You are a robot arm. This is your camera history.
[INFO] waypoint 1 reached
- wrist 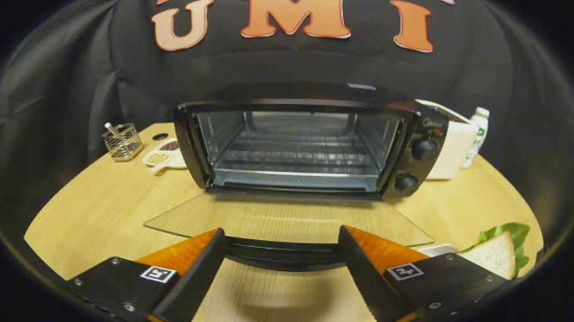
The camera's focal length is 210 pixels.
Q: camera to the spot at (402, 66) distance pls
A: 0.613 meters.
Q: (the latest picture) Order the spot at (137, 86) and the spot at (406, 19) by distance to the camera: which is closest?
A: The spot at (406, 19).
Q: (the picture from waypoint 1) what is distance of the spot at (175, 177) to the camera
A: 0.444 meters.
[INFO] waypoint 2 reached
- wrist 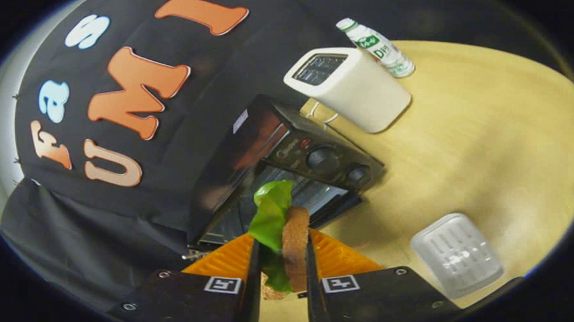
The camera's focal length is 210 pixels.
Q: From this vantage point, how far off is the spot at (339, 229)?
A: 0.414 meters.
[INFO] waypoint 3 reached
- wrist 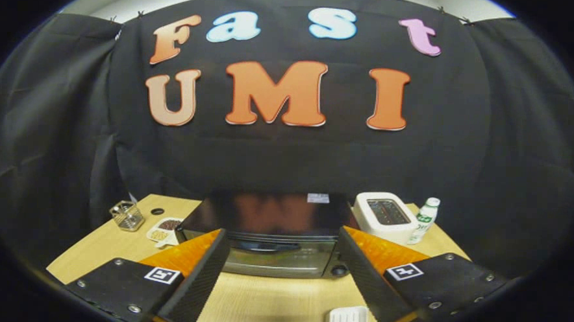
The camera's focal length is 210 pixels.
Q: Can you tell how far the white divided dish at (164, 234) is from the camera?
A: 0.579 meters.
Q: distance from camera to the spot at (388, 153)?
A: 0.798 meters.
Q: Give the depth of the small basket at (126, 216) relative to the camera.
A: 0.567 meters.
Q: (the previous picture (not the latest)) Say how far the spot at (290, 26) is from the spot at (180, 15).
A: 0.367 meters.
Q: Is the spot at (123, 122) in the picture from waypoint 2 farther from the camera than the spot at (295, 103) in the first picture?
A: Yep.
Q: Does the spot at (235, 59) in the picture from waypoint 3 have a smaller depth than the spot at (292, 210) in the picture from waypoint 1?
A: Nope.
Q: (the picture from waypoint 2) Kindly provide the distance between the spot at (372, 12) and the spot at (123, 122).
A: 1.064 meters.
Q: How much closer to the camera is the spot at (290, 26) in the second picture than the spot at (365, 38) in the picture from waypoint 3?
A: 0.112 meters.
